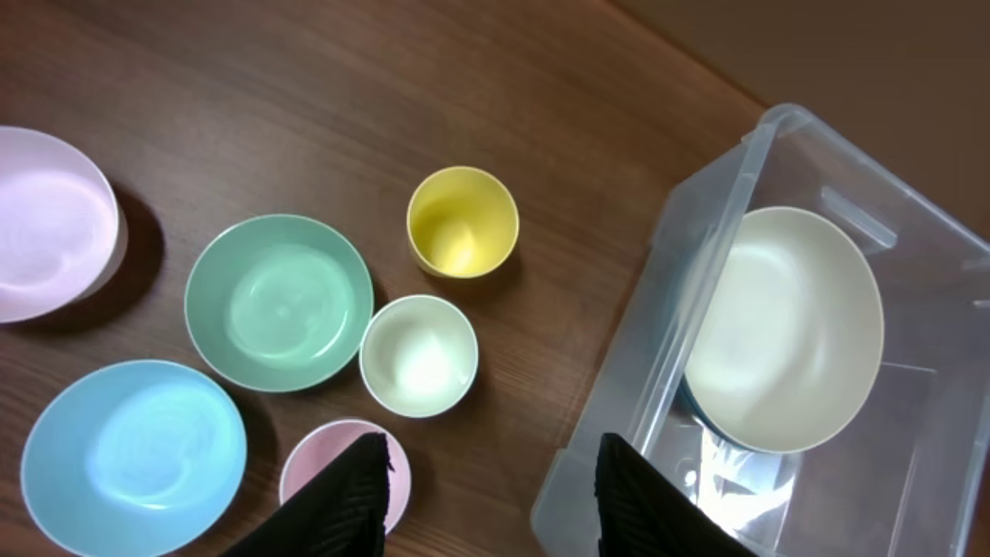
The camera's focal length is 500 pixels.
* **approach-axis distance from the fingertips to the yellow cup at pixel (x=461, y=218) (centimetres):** 32.6
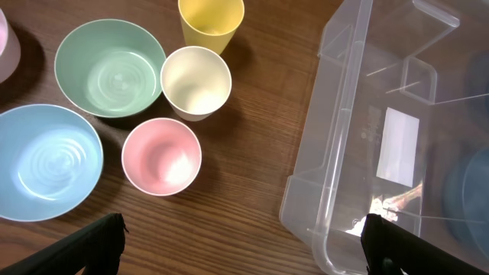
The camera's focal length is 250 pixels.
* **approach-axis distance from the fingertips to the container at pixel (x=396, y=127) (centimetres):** 31.5
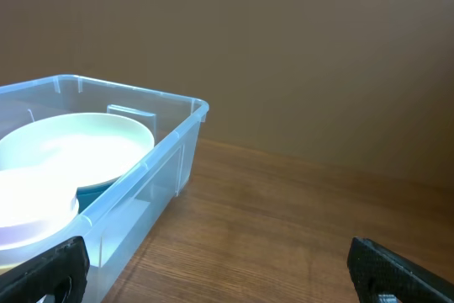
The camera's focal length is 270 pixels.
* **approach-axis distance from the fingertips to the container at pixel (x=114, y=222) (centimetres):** 9.7
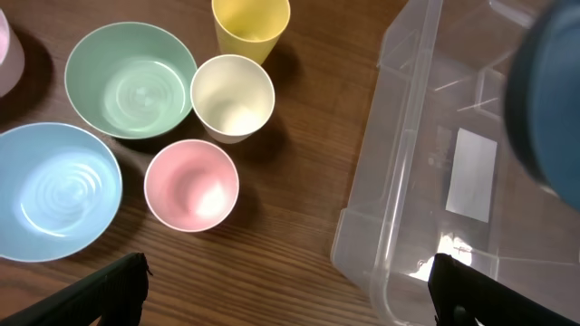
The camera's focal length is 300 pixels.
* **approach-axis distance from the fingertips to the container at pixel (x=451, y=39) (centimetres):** 37.4
